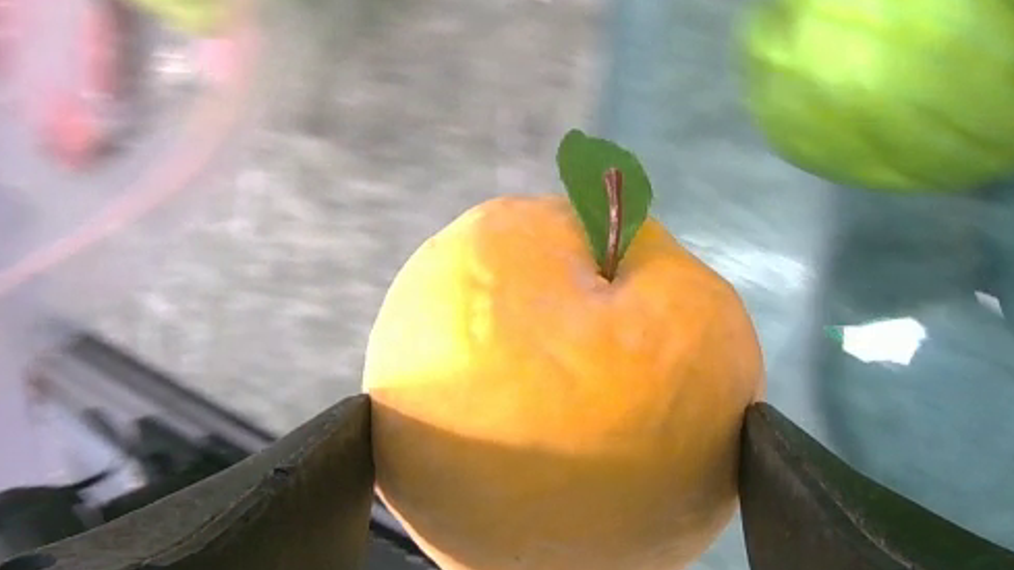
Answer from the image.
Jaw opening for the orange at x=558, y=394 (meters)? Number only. 0.069
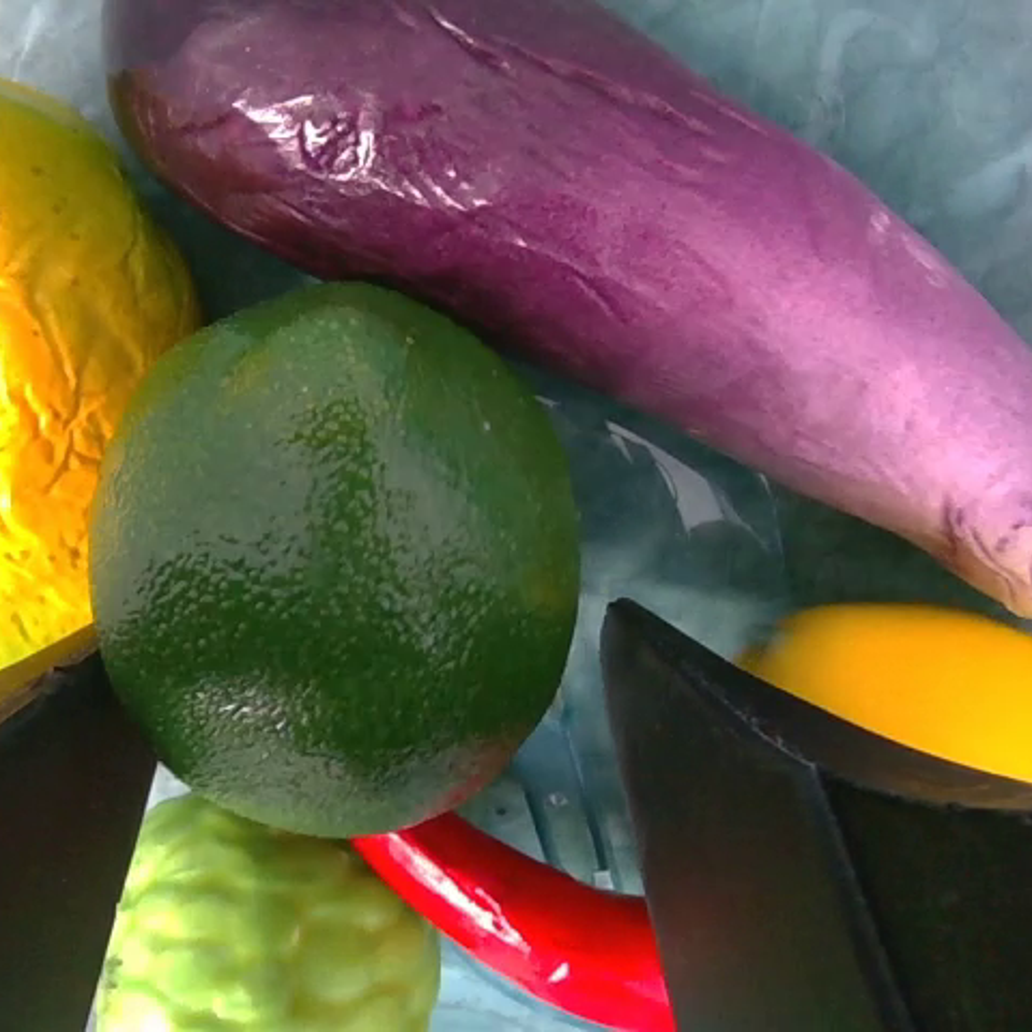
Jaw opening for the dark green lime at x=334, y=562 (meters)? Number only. 0.058
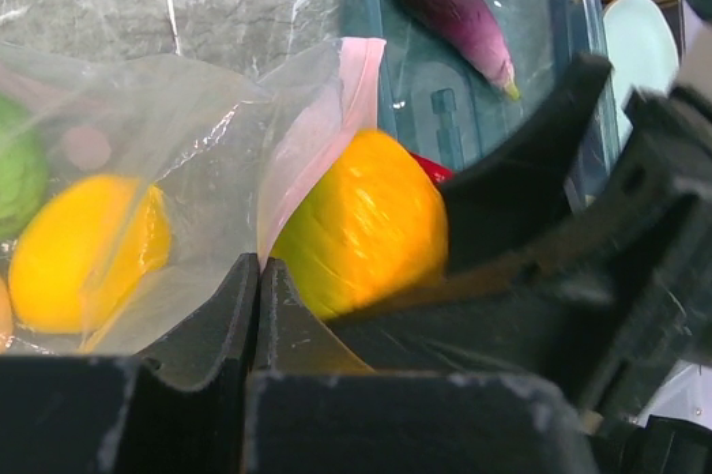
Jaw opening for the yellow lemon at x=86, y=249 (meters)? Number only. 0.057
